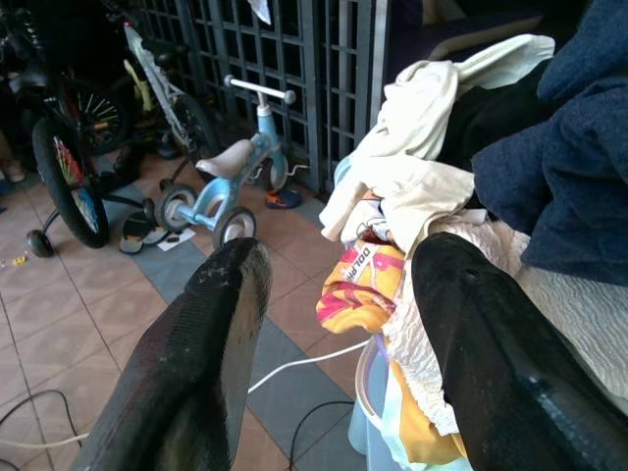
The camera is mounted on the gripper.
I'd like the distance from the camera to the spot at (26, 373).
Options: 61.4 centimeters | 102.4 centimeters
102.4 centimeters
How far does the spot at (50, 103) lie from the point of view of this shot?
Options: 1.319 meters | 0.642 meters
1.319 meters
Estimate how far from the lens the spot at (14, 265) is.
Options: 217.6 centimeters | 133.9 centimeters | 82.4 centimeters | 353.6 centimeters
133.9 centimeters
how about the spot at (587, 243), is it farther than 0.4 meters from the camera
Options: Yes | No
No
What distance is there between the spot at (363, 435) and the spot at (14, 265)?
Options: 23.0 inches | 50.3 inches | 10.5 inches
50.3 inches
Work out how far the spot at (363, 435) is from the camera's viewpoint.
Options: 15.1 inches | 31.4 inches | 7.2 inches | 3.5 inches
31.4 inches
